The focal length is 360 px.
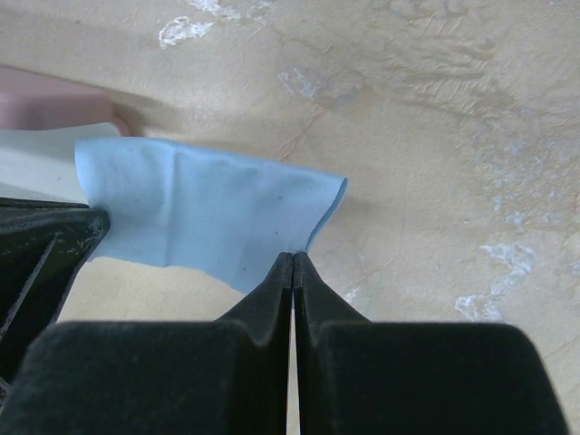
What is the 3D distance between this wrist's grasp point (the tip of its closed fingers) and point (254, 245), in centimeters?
2.6

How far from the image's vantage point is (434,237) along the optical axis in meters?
0.211

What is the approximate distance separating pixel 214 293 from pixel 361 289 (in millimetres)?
97

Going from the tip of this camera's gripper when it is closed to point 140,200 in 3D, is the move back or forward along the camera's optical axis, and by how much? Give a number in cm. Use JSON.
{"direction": "forward", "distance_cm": 2.2}

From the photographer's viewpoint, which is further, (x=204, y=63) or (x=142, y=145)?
(x=204, y=63)

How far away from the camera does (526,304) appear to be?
0.700 feet

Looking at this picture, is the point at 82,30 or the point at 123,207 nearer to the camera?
the point at 123,207

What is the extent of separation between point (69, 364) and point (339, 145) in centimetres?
18.9

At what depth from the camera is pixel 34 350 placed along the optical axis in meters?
0.033

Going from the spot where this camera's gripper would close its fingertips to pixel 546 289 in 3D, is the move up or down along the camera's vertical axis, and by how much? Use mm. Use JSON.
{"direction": "down", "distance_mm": 24}

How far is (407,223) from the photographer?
0.693 feet

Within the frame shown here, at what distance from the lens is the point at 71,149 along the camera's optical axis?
0.227m

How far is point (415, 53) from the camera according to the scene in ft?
0.623

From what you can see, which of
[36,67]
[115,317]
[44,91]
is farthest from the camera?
[115,317]

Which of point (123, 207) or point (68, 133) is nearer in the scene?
point (123, 207)

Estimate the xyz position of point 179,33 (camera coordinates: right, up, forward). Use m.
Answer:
(-0.067, 0.109, 0.203)

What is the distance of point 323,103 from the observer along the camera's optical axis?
20.2cm

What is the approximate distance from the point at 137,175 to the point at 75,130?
0.302 ft

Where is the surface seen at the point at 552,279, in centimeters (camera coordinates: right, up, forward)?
(15.2, -3.4, 20.8)

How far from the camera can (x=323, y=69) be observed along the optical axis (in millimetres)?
198

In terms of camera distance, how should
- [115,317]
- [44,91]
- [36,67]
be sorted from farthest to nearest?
[115,317] > [36,67] > [44,91]

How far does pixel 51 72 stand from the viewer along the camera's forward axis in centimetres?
21.9

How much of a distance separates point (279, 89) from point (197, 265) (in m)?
0.109

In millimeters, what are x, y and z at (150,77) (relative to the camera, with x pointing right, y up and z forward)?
(-87, 87, 211)

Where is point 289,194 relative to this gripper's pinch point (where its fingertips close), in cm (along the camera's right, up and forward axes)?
(-0.2, 2.8, 0.8)

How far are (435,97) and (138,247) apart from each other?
0.579ft

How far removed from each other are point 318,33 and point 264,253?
4.90 inches
